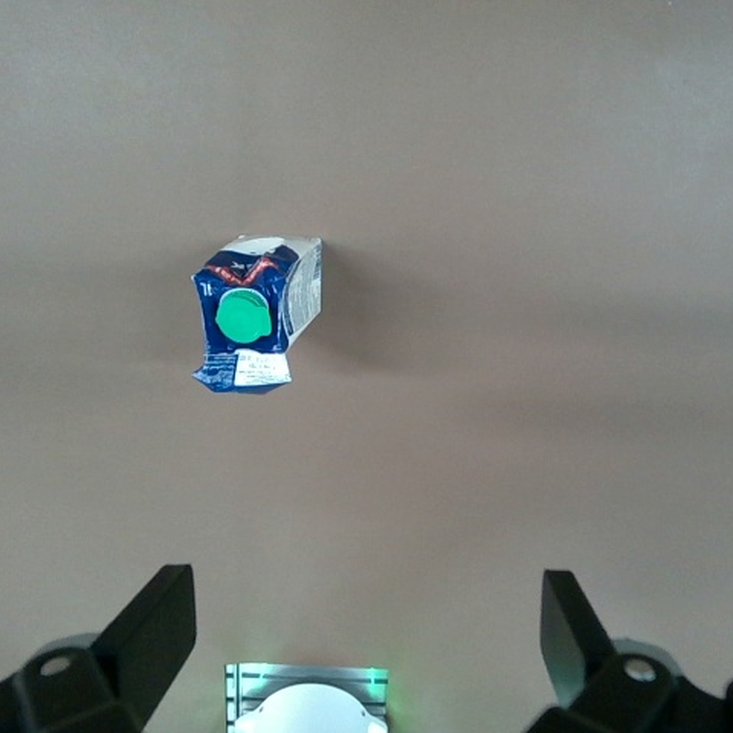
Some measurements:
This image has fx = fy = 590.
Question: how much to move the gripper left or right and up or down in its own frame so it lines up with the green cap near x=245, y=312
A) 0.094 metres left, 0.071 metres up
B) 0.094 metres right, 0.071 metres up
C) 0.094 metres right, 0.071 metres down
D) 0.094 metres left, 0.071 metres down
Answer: A) 0.094 metres left, 0.071 metres up

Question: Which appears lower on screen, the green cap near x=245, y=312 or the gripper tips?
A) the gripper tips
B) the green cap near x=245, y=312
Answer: A) the gripper tips

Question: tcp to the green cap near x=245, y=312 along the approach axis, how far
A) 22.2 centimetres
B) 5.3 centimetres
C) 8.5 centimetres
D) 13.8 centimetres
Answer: A) 22.2 centimetres

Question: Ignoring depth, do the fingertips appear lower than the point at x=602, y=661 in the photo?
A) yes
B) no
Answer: B) no

